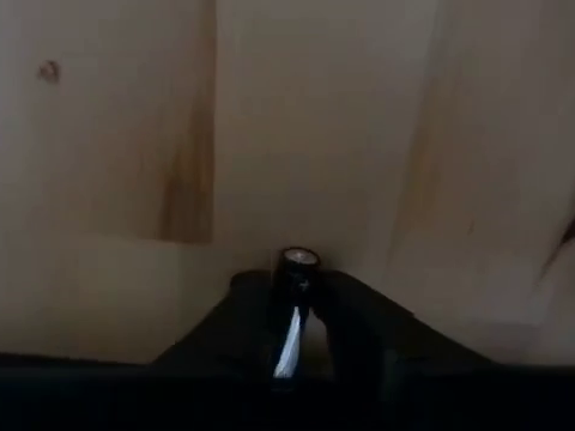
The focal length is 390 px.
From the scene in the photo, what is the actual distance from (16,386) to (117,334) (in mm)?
80

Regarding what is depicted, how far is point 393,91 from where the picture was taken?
0.275 ft

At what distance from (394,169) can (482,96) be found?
0.074ft

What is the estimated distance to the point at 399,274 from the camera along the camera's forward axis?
0.329ft

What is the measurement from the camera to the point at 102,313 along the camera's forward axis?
0.105m

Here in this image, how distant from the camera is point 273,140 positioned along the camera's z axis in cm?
8.7

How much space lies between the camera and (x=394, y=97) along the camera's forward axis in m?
0.084

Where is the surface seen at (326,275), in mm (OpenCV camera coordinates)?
(10, 15, 99)

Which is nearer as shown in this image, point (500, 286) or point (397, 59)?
point (397, 59)

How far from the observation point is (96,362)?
0.111 meters

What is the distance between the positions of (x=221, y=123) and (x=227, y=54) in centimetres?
1.5

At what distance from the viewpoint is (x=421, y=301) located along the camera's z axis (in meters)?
0.103

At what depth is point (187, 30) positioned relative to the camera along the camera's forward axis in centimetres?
7.9

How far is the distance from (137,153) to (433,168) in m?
0.068

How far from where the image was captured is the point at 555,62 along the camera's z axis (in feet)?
0.269

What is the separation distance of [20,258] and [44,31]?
0.059 meters

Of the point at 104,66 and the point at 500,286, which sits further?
the point at 500,286

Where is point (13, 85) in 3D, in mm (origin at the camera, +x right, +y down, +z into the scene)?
(-62, -29, 82)

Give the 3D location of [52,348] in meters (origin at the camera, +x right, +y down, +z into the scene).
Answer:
(-0.071, 0.040, 0.110)

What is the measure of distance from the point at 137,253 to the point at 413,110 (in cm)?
7.5
